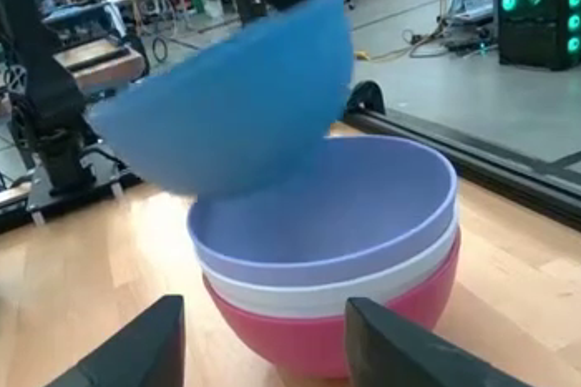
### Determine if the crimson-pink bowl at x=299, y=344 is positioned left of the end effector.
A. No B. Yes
A

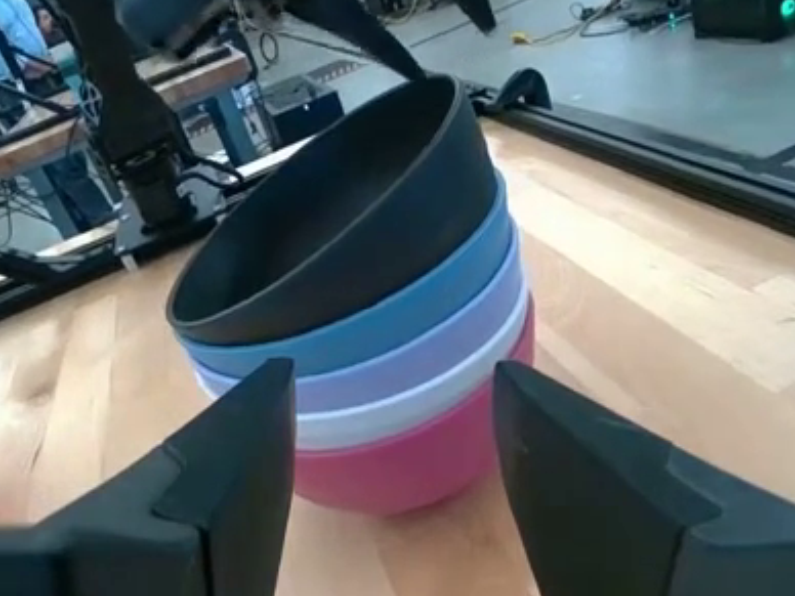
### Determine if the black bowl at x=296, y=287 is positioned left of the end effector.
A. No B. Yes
B

